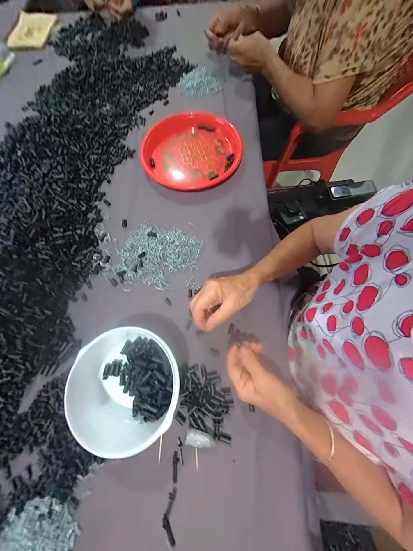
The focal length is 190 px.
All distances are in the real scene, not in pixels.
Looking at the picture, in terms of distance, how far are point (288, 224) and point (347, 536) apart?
0.876 m

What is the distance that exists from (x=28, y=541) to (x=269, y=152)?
39.73 inches

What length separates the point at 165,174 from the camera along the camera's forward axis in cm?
47.7

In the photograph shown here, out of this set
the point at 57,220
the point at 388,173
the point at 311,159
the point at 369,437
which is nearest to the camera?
the point at 369,437

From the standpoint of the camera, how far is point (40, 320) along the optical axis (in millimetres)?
354

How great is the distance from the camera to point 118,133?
1.698 ft

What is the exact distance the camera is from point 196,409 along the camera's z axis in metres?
0.322

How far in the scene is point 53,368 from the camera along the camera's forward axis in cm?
34.8

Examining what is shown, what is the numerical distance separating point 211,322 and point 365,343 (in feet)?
0.618

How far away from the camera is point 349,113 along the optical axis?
1.661ft

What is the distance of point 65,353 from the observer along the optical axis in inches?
14.03

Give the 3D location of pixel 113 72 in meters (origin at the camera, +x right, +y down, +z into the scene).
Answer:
(-0.286, -0.626, 0.574)

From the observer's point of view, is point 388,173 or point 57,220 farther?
point 388,173

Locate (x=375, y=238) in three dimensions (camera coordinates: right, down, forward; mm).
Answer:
(199, -44, 225)

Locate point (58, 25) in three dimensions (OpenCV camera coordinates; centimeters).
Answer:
(-52.3, -88.4, 65.7)

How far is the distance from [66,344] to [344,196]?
0.809 metres

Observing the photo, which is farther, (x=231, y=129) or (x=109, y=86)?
(x=109, y=86)

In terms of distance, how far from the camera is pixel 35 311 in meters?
0.354

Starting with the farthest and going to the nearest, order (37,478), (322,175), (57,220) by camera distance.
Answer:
(322,175), (57,220), (37,478)

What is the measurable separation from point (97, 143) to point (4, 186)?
240 millimetres

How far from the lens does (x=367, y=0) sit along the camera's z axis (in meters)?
0.343

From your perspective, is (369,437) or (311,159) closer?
(369,437)

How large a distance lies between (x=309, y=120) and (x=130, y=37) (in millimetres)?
677
